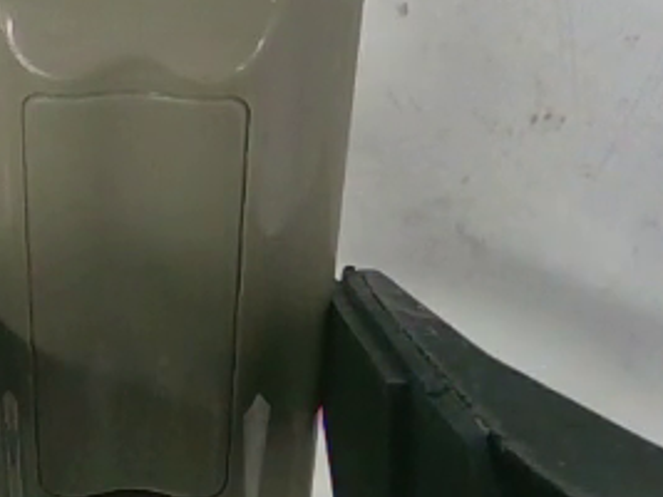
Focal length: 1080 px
Operator: Need the farther of the point at (224, 398) and the point at (527, 311) from the camera.
A. the point at (224, 398)
B. the point at (527, 311)
Robot: B.
Operator: Is the gap between the camera and the point at (197, 18) smaller than 6 cm?
A. No
B. Yes
Robot: A.
Operator: In the actual world, the point at (18, 426) is how far from the point at (542, 259)?
A. 12.0 cm
B. 24.0 cm
Robot: A.
Operator: What's nearer the camera in this picture, the point at (542, 259) or the point at (281, 376)?
A. the point at (542, 259)
B. the point at (281, 376)
Robot: B.
Operator: Camera distance of the point at (18, 426)?
A. 6.5 cm
B. 3.2 cm
C. 13.1 cm
Robot: C.
Operator: From this vantage point, how far off is the point at (624, 465)?
A. 12.1 cm
B. 8.5 cm
Robot: B.
Operator: Not the pixel distance, the real one: how far is the point at (527, 311) from the point at (197, 18)?
A. 3.0 cm
B. 6.3 cm
C. 13.1 cm
Robot: C.
Operator: Tell me the distance between the point at (224, 398) and the point at (624, 465).
A. 16.4 cm
B. 3.5 cm
C. 5.9 cm
D. 9.8 cm
Robot: C.
